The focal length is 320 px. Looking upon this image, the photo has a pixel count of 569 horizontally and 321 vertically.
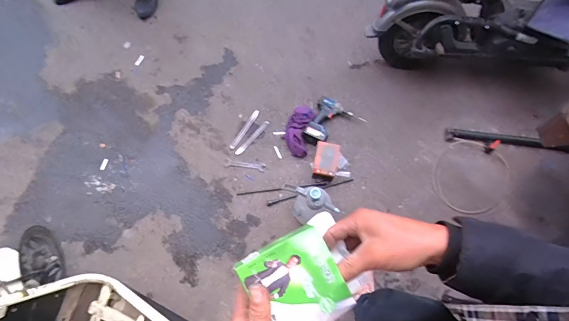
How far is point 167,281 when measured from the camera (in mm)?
1364

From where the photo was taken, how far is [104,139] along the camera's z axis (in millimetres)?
1556

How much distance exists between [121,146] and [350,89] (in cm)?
115.6

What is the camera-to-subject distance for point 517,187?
1545 mm

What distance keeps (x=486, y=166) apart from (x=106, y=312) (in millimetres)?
1735

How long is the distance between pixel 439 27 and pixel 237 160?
108.7cm

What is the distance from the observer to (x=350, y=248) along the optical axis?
17.22 inches

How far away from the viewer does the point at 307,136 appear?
1.514 metres

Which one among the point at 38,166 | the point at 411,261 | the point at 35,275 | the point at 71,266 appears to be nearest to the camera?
the point at 411,261

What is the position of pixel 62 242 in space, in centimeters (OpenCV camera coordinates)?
(-95.7, 35.3, 139.8)

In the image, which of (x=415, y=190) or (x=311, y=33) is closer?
(x=415, y=190)

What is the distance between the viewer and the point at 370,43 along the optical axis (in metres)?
1.700

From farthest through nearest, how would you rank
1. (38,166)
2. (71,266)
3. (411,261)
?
(38,166)
(71,266)
(411,261)

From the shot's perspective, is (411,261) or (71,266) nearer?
(411,261)

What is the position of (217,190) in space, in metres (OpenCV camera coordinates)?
(-0.308, 0.139, 1.478)

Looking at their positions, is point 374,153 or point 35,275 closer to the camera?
point 35,275

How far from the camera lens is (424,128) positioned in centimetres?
163.1

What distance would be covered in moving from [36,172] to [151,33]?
0.893 metres

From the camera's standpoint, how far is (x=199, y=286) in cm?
135.4

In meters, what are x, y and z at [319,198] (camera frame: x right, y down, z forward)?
(0.127, 0.137, 1.170)

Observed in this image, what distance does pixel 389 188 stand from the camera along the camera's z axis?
4.931 feet

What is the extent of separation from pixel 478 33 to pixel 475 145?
0.515 metres

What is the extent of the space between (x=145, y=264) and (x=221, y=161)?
550 millimetres
